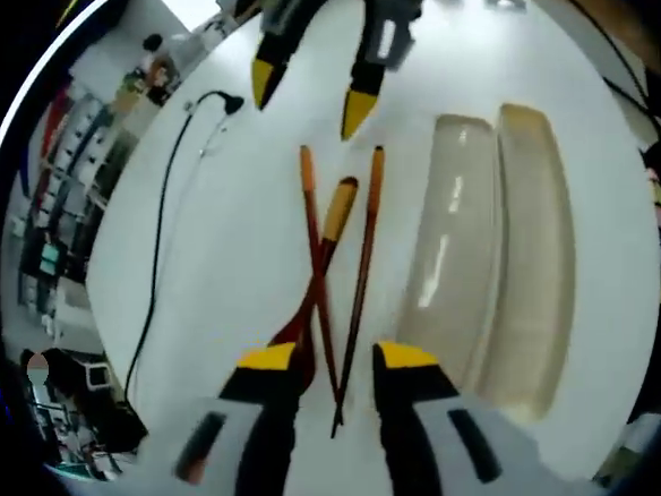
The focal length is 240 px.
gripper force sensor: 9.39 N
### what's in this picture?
a white table with a wooden spoon, a pair of chopsticks and an open pale case on it, with yellow-tipped grippers at the top and bottom and a cluttered room behind.

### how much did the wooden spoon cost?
i can't tell what it cost from a photo.

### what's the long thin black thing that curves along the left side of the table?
a black cable

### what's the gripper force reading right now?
the gripper force sensor reads 9.39 N.

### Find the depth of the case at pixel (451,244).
The case at pixel (451,244) sits about 14.5 cm away.

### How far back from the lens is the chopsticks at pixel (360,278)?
Around 16.0 cm.

